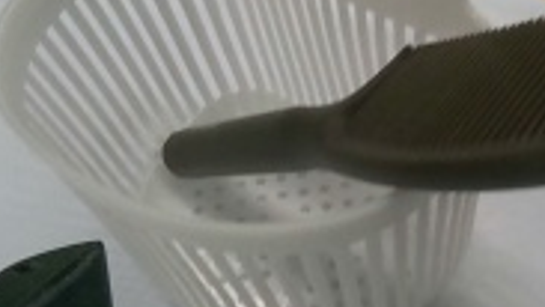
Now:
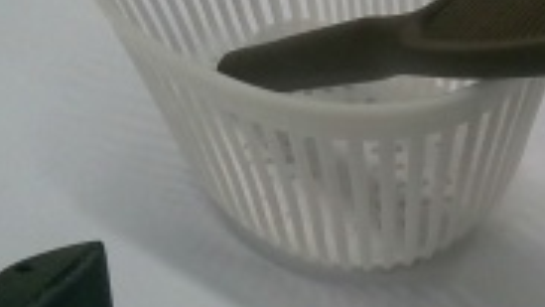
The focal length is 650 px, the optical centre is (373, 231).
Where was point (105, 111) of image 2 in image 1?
[55, 197]
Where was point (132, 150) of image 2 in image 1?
[82, 237]
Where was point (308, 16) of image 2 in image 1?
[254, 87]
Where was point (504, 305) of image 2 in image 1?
out of view
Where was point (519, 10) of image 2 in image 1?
[434, 110]
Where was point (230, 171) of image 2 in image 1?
[166, 272]
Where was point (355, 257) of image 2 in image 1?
out of view
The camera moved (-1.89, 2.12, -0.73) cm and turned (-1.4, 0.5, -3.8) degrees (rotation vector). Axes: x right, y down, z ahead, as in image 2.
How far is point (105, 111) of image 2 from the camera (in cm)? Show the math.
In image 1: (55, 197)
Lens distortion: small
Without the rotation = (55, 197) rotated by (1.4, -0.5, 3.8) degrees = (51, 160)
Parallax in x = 51 - 105 = -54 px
Pixels from centre = 51 - 373 = -322 px
Depth = (focal length · move right - pixels from centre · move ahead) / parallax = (650 · (-1.89) - (-322) · (-0.73)) / (-54) = (-1228.5 - 235.06) / (-54) = -1463.56 / (-54) = 27.1 cm
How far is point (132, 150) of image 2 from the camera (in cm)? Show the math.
In image 1: (82, 237)
Lens distortion: small
Without the rotation = (82, 237) rotated by (1.4, -0.5, 3.8) degrees = (76, 202)
Parallax in x = 76 - 132 = -56 px
Pixels from centre = 76 - 373 = -297 px
Depth = (focal length · move right - pixels from centre · move ahead) / parallax = (650 · (-1.89) - (-297) · (-0.73)) / (-56) = (-1228.5 - 216.81) / (-56) = -1445.31 / (-56) = 25.8 cm
